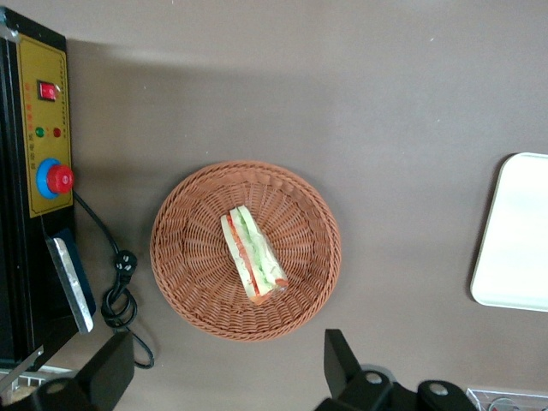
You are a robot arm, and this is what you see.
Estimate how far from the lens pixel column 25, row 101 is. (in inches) 16.3 inches
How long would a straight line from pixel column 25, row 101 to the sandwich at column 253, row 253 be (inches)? 13.8 inches
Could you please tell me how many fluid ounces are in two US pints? There are 32 US fluid ounces in two US pints.
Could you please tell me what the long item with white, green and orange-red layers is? It is a sandwich.
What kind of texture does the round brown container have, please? A woven wicker texture.
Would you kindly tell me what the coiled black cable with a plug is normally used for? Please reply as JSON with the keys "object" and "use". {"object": "black cable with a plug", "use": "supplying electrical power to a device"}
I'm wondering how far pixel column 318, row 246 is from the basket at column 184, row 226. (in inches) 8.8 inches
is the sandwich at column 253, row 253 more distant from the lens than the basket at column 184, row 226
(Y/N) N
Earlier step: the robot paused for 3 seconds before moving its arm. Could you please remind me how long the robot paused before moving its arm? 3 seconds.
